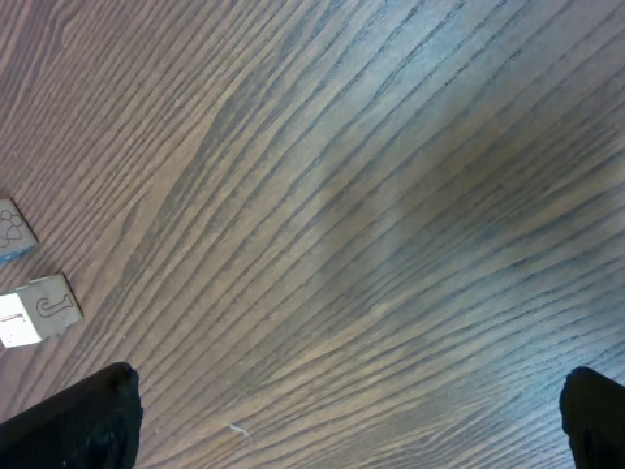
- depth of the lettered cube at (33, 312)
In mm, please. Roughly is fine.
- The depth is 233 mm.
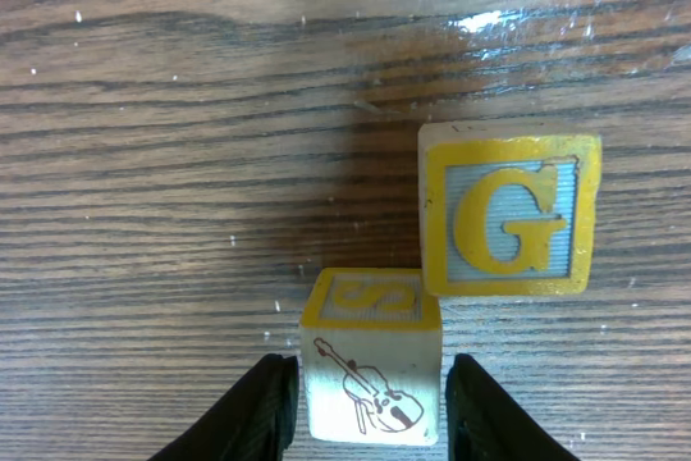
- depth of the violin block at (371, 318)
In mm, please. Roughly is fine.
- The depth is 90 mm.
